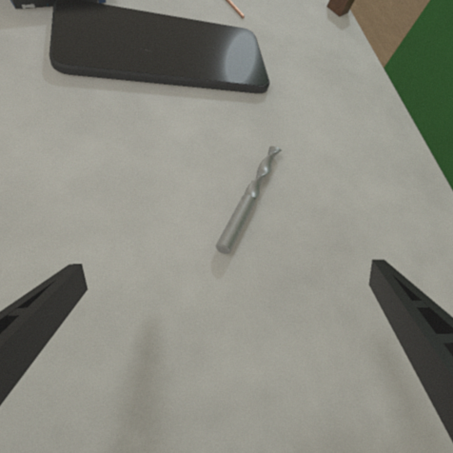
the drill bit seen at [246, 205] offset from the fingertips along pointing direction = 9.4 cm
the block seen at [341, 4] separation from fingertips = 37.7 cm
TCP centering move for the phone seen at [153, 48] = 6.5 cm left / 8.8 cm up
